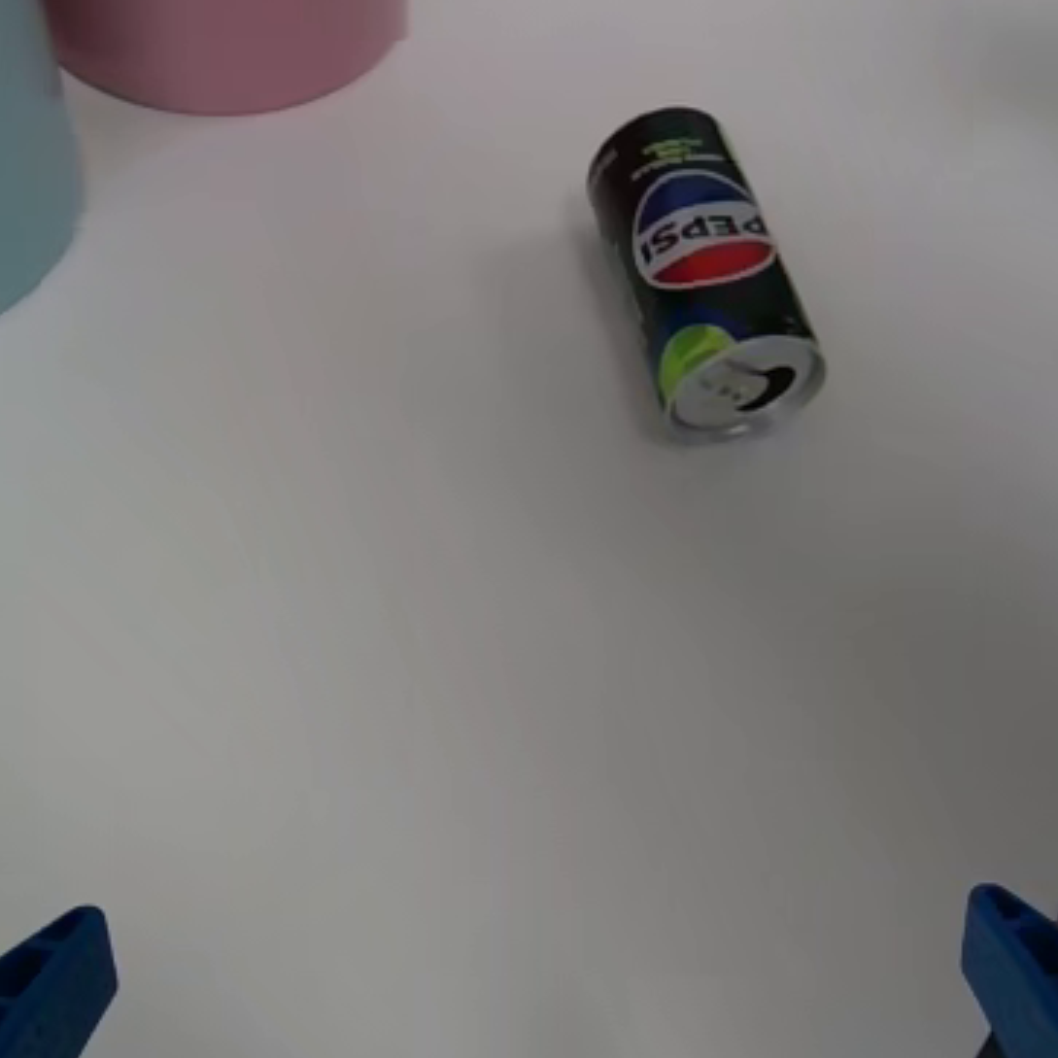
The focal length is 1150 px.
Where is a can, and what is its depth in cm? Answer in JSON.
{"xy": [721, 330], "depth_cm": 34.2}
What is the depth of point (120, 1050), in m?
0.27
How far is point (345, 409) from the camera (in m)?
0.37
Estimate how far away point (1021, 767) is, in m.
0.34
